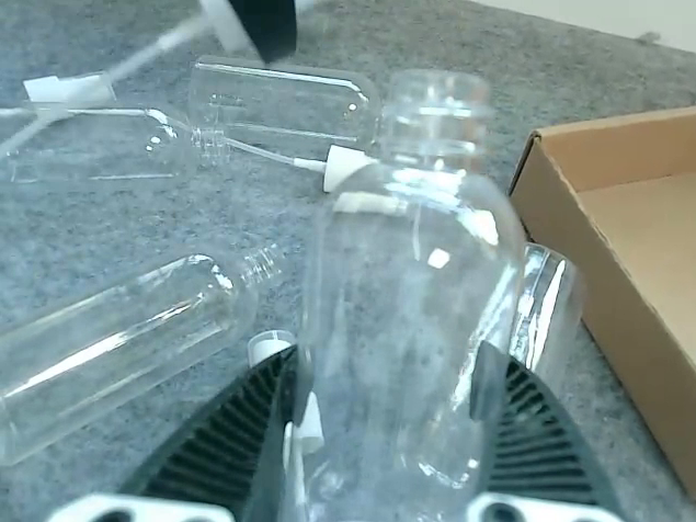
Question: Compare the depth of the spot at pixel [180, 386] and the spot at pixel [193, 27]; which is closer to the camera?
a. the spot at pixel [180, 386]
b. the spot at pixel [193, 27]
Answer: a

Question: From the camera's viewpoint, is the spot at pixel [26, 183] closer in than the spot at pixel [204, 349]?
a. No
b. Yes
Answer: a

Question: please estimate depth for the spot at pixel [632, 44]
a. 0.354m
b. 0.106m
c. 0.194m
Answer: a

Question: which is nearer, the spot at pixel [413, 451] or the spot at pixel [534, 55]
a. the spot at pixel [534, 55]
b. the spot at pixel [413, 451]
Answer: b

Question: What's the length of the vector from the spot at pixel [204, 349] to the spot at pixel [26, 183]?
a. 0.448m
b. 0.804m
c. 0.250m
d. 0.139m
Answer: d

